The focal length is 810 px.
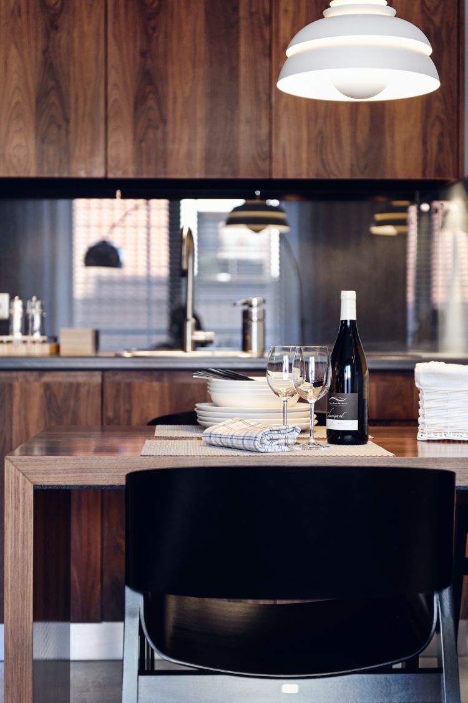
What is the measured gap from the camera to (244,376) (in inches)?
72.4

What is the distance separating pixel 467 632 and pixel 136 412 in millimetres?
1395

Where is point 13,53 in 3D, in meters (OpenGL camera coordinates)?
(-0.87, 1.17, -3.17)

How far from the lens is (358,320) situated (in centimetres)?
369

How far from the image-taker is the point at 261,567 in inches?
44.8

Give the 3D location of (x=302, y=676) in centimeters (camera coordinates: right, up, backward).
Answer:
(10, -48, -120)

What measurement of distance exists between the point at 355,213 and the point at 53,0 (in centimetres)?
155

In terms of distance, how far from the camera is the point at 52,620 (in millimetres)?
1778

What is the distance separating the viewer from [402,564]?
3.80 ft

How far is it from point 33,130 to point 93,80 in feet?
1.01

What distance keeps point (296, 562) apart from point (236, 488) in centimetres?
14

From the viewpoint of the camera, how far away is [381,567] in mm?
1148

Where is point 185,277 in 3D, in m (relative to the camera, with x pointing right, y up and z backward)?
(-0.22, 0.33, -3.66)

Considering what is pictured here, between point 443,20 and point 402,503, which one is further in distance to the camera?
point 443,20

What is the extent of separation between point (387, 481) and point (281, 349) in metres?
0.45

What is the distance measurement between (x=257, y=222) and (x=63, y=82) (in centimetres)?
103

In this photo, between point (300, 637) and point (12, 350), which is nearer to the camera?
point (300, 637)

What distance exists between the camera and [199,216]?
3666 millimetres

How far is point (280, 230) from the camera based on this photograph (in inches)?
145

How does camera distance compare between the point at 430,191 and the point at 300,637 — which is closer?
the point at 300,637

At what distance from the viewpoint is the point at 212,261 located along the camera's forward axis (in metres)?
3.68
